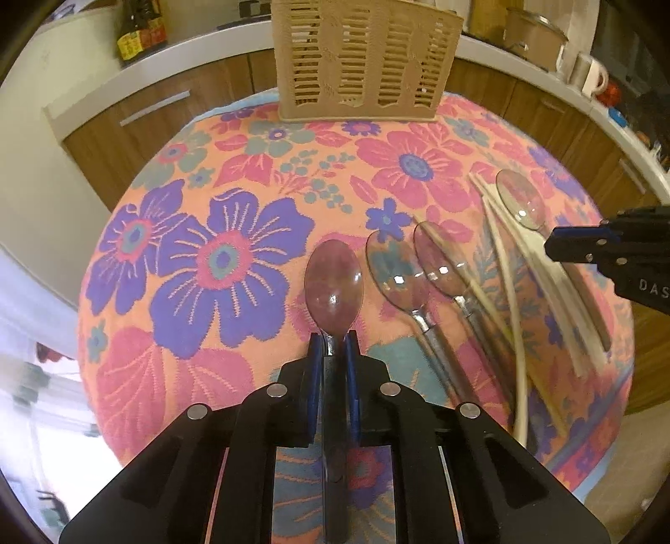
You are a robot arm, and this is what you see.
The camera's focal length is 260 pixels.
Compute the depth of the spot at (256, 264) in camera coordinates. Give it in mm. Roughly is fine.
Its depth is about 154 mm.
I'd like the distance from the camera to the spot at (199, 291). Give it in mm. Roughly is fine.
Roughly 144 mm.
depth from camera for the round tabletop @ (251, 138)
Give it in mm. Roughly is fine.
Somewhere near 220 mm.
I'd like the distance from the camera to the spot at (265, 278). Give it in mm. Roughly is fine.
150 mm.
Tell me the distance from the viewpoint to the spot at (304, 241). Give it in mm. Roughly is fine.
163 mm or so.
